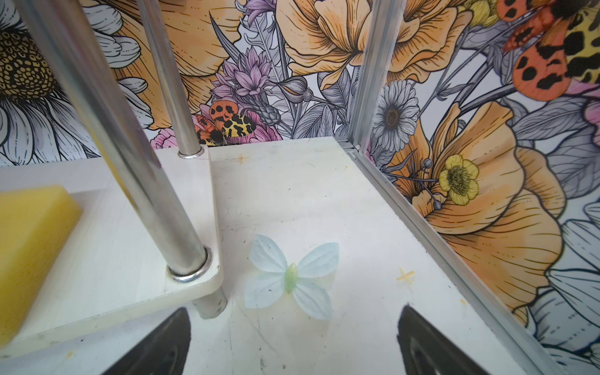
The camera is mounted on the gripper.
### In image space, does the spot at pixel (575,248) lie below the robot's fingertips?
No.

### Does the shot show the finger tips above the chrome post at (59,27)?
No.

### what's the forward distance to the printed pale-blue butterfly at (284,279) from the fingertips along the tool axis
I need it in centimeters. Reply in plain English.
Looks like 10.0 cm.

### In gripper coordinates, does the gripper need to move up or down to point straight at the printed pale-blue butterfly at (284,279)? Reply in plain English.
Go down.

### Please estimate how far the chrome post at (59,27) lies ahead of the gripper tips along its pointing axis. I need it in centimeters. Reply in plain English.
About 1.6 cm.

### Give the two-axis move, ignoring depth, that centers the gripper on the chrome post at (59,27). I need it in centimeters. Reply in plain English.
Slide 7.3 cm left and 10.2 cm up.

